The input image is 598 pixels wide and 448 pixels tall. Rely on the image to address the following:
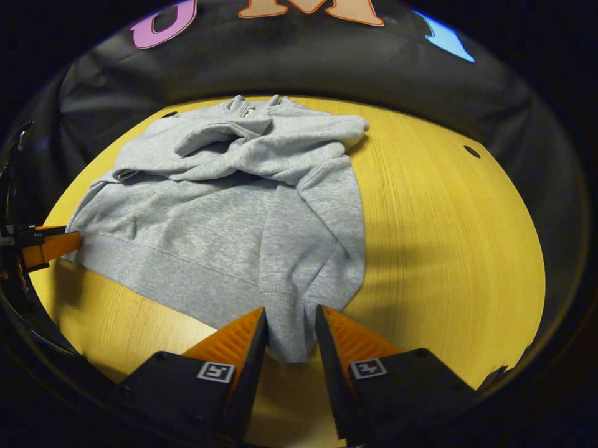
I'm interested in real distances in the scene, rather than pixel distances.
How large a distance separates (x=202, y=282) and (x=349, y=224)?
0.479 feet

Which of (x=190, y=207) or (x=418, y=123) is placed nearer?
(x=190, y=207)

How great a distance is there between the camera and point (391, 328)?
13.5cm

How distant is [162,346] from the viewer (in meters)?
0.113

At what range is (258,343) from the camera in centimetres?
9.0

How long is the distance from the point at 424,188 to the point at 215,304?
297mm

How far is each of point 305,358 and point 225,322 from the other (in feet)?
0.226

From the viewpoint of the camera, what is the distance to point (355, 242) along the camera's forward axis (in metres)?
0.177

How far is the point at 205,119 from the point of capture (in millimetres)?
320

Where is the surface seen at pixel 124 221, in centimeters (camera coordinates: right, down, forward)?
(-21.2, -0.5, 17.6)

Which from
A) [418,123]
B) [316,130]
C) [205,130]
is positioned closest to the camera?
[205,130]

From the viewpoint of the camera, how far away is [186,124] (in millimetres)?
283

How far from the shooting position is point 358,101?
469mm

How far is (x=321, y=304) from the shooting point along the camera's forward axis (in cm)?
13.9

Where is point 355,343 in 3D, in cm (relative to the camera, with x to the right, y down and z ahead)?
(3.2, 7.2, 8.6)

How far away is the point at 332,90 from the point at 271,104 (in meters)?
0.235

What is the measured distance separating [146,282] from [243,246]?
4.26 inches

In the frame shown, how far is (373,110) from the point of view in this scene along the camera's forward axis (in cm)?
43.2

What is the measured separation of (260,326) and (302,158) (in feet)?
0.650

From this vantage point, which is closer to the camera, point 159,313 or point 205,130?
point 159,313

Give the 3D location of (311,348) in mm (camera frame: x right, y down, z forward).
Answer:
(11, 107, 125)

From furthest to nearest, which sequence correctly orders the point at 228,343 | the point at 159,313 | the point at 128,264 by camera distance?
the point at 128,264
the point at 159,313
the point at 228,343
